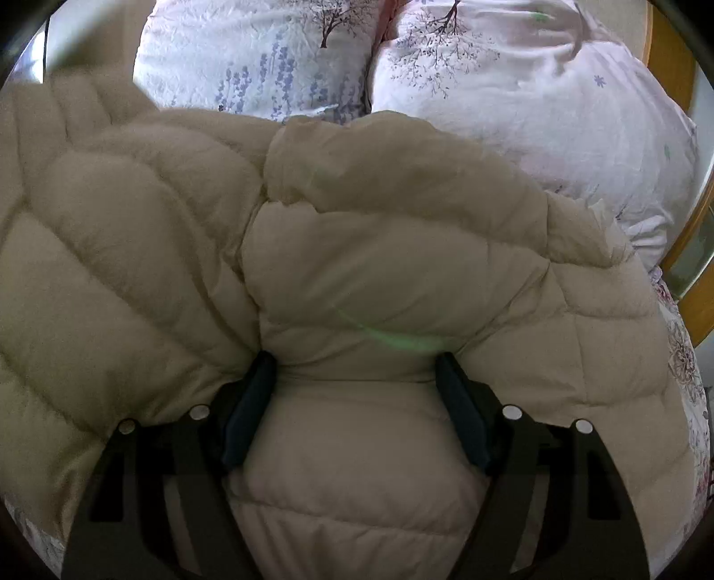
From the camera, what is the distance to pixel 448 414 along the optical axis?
0.089 m

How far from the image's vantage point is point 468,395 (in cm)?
7.8

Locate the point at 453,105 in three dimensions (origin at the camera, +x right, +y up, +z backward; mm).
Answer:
(98, 184, -212)

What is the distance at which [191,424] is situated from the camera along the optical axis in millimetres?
60

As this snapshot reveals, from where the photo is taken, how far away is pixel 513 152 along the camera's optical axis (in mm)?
218

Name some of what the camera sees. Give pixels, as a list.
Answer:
- cream quilted puffer jacket (379, 250)

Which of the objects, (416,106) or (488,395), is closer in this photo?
(488,395)

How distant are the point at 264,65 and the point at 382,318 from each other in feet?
1.016

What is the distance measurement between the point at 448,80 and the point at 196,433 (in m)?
0.316

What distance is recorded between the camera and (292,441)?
0.248 feet

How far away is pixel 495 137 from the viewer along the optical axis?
0.216m

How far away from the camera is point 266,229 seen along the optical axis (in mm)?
88

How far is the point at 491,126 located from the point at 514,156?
0.039 metres

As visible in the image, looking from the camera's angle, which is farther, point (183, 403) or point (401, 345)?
point (401, 345)

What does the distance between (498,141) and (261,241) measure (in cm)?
25.6

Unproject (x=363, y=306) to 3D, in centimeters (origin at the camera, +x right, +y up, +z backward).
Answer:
(0.3, -0.5, -9.3)

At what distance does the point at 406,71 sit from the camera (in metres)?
0.213

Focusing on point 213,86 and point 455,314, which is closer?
point 455,314
